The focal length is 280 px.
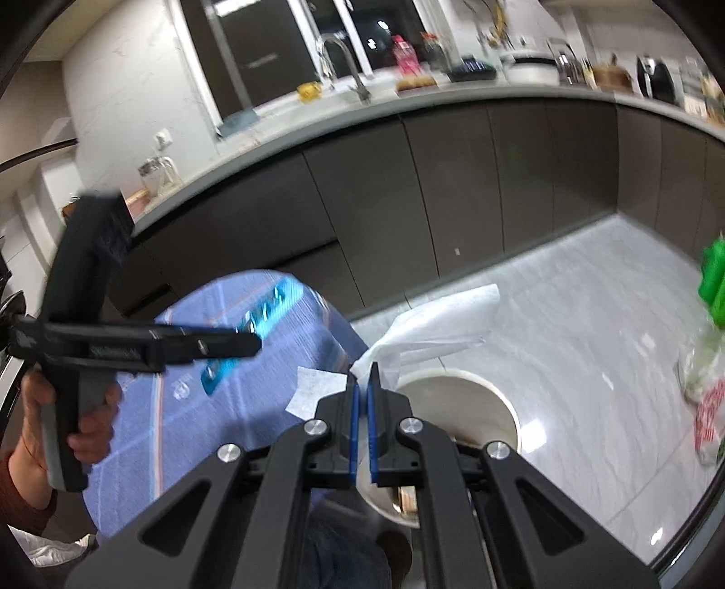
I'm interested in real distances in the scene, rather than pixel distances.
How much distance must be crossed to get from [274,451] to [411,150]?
3.063 ft

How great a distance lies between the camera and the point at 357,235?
0.952 metres

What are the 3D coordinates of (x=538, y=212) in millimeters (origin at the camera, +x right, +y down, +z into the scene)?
(788, -401, 1033)

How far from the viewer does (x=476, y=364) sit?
836mm

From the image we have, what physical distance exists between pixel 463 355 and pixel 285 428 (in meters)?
0.774

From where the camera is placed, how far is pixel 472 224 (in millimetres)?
1013

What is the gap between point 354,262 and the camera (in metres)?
1.011

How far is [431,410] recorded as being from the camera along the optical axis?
14.77 inches

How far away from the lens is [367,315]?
1162 mm

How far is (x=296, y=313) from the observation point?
0.357m

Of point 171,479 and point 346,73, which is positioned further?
point 346,73

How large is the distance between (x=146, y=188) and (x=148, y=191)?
0.024 meters

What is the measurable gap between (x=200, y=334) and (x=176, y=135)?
1.511 meters

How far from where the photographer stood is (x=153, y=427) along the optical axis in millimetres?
266

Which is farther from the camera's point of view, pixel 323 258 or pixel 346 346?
pixel 323 258

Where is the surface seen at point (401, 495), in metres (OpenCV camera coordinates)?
(0.056, 0.289, 0.340)

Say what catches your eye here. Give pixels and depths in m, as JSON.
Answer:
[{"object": "tissue", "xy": [435, 322], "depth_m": 0.129}, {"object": "bin", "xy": [458, 408], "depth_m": 0.357}]

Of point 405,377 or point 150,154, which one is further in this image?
point 150,154
